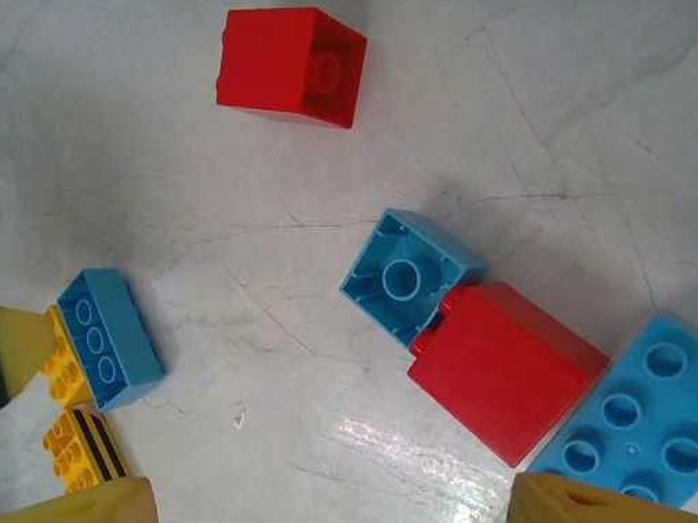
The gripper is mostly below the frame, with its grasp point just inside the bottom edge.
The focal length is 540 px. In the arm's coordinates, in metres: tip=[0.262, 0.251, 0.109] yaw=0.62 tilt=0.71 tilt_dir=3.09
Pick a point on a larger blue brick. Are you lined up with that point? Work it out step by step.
Larger blue brick: at (660, 410)
Spot straight below the gripper: (465, 420)
Gap right in the image ~ 0.045 m
Gap up in the image ~ 0.006 m
Image right, in the arm's axes = (cos(yaw), sin(yaw)) = (cos(0.62), sin(0.62)) = (0.814, 0.581)
Image up, in the arm's axes = (-sin(yaw), cos(yaw)) = (-0.581, 0.814)
Move = gap right * image right + gap up * image up = 0.045 * (0.814, 0.581) + 0.006 * (-0.581, 0.814) = (0.033, 0.031) m
New position = tip + move = (0.262, 0.251) + (0.033, 0.031) = (0.295, 0.282) m
Distance to move = sqrt(0.033**2 + 0.031**2) = 0.045 m
Lined up (within 0.02 m)? 0.045 >= 0.02, so no
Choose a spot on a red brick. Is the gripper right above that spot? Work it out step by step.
Red brick: at (508, 369)
Spot straight below the gripper: (465, 420)
Gap right in the image ~ 0.011 m
Gap up in the image ~ 0.015 m
Image right, in the arm's axes = (cos(yaw), sin(yaw)) = (cos(0.62), sin(0.62)) = (0.814, 0.581)
Image up, in the arm's axes = (-sin(yaw), cos(yaw)) = (-0.581, 0.814)
Move = gap right * image right + gap up * image up = 0.011 * (0.814, 0.581) + 0.015 * (-0.581, 0.814) = (0.000, 0.019) m
New position = tip + move = (0.262, 0.251) + (0.000, 0.019) = (0.262, 0.270) m
Distance to move = sqrt(0.000**2 + 0.019**2) = 0.019 m
Lined up (within 0.02 m)? 0.019 < 0.02, so yes
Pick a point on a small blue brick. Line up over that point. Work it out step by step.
Small blue brick: at (404, 272)
Spot straight below the gripper: (465, 420)
Gap right in the image ~ -0.025 m
Gap up in the image ~ 0.041 m
Image right, in the arm's axes = (cos(yaw), sin(yaw)) = (cos(0.62), sin(0.62)) = (0.814, 0.581)
Image up, in the arm's axes = (-sin(yaw), cos(yaw)) = (-0.581, 0.814)
Move = gap right * image right + gap up * image up = -0.025 * (0.814, 0.581) + 0.041 * (-0.581, 0.814) = (-0.044, 0.019) m
New position = tip + move = (0.262, 0.251) + (-0.044, 0.019) = (0.218, 0.270) m
Distance to move = sqrt((-0.044)**2 + 0.019**2) = 0.048 m
Lined up already (within 0.02 m)? 0.048 >= 0.02, so no
